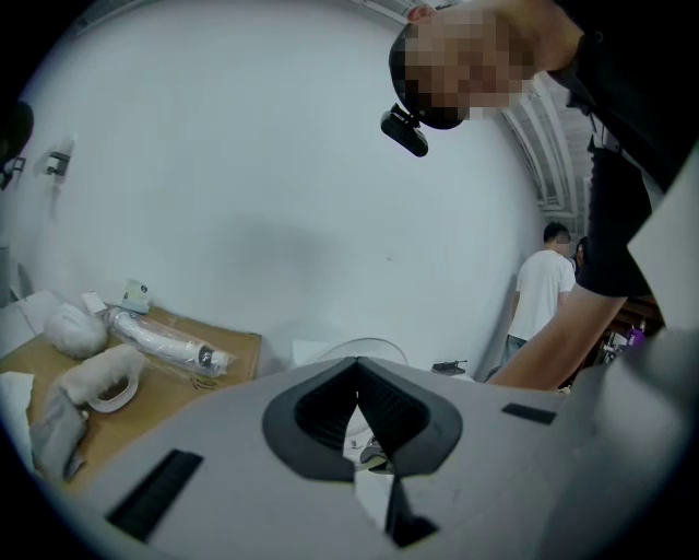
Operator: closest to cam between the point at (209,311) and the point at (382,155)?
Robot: The point at (209,311).
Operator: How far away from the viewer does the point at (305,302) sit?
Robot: 54.2 cm.
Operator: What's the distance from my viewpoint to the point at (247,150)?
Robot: 38.0 cm.
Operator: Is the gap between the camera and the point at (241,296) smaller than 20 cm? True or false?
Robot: False.
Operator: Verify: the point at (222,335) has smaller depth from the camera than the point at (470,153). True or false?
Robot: True.
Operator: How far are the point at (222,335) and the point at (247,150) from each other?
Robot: 57.7 cm.
